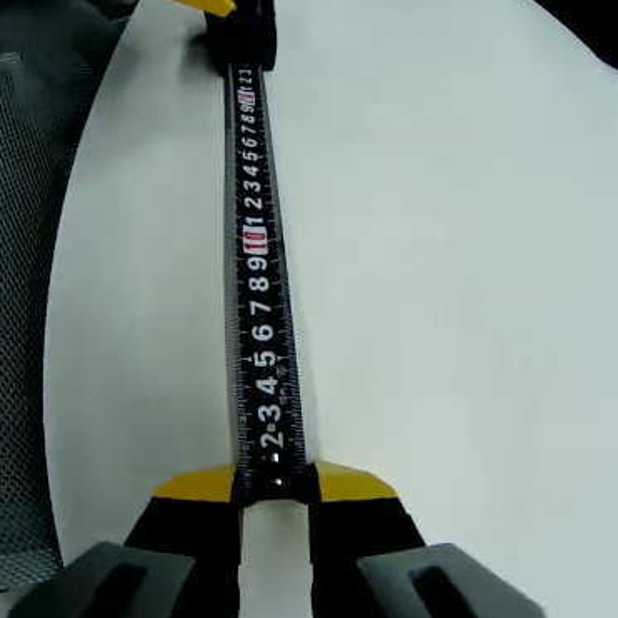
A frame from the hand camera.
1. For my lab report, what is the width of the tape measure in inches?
approximately 0.9 inches
